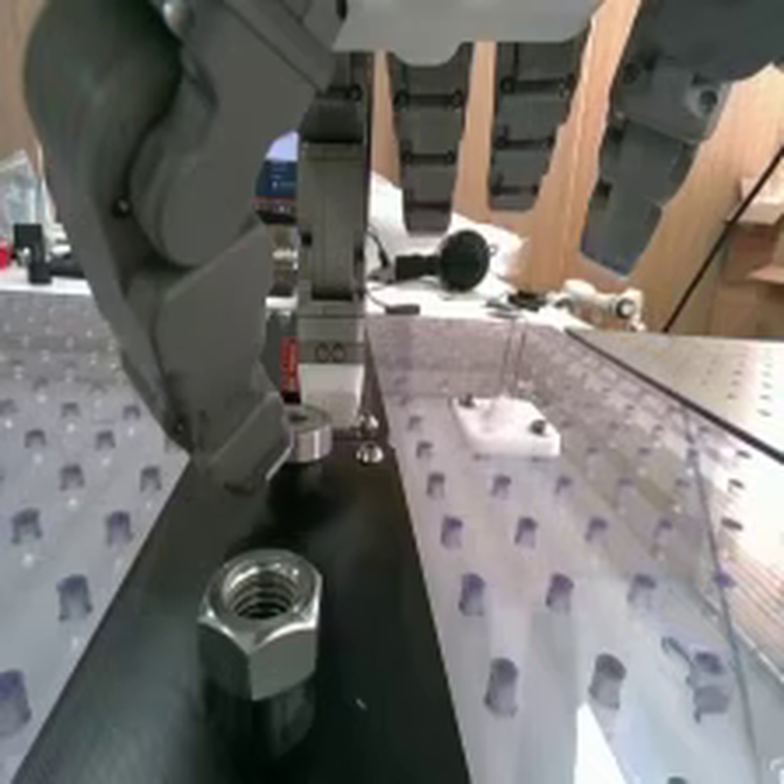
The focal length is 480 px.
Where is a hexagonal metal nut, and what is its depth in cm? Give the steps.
Location: (257, 652)
Edges: (197, 624), (316, 624)
Apparent span = 316 - 197 = 119 px
Actual span: about 1.8 cm
Depth = focal length * actual span / apparent span = 480 * 1.8 / 119 = 7.3 cm
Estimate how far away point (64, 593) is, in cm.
11.0
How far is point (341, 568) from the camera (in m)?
0.113
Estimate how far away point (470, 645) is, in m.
0.108
